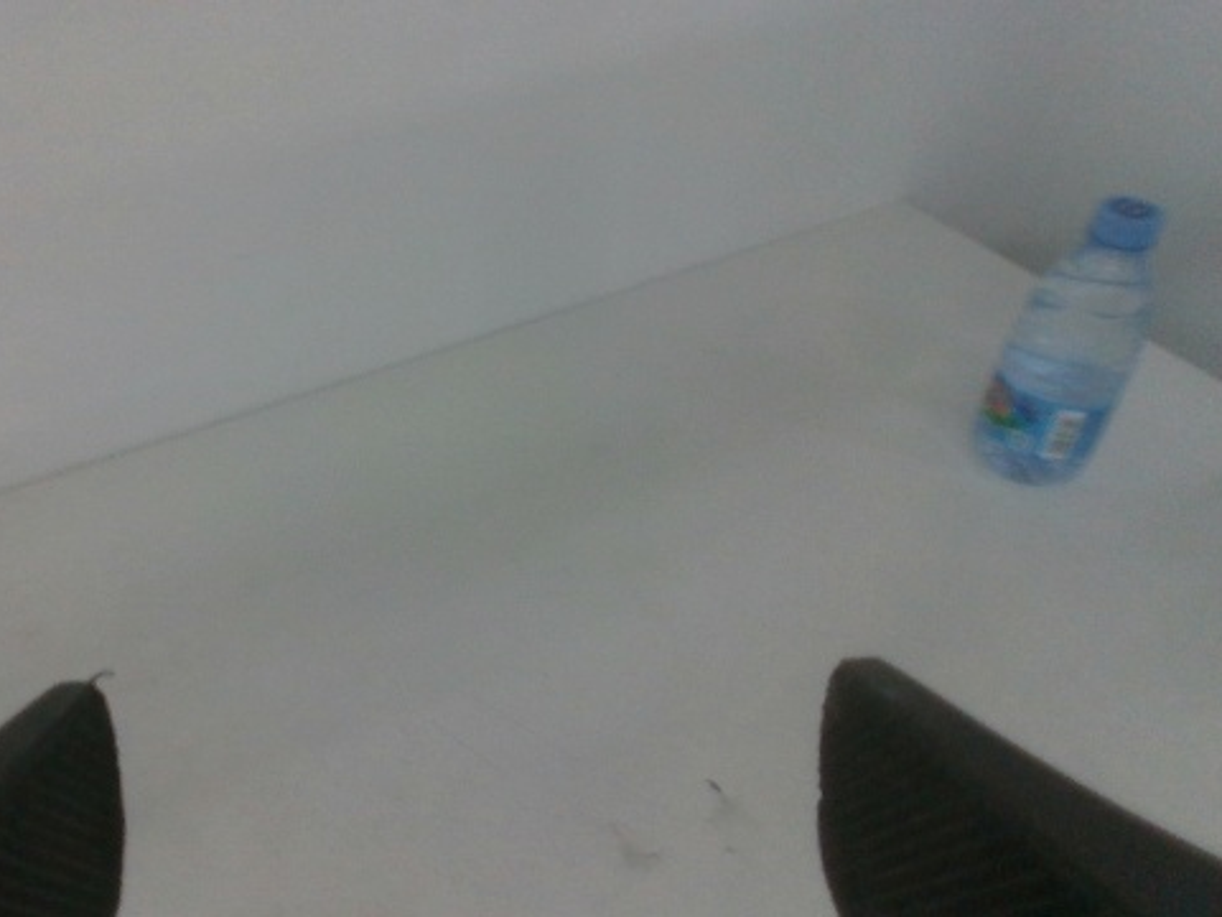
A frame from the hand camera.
- What is the longest measurement of the bottle near [1062, 345]? No need to be exact.
- around 16 cm
- What's the minimum gripper opening that fits around the bottle near [1062, 345]? No need to be exact.
- around 6 cm
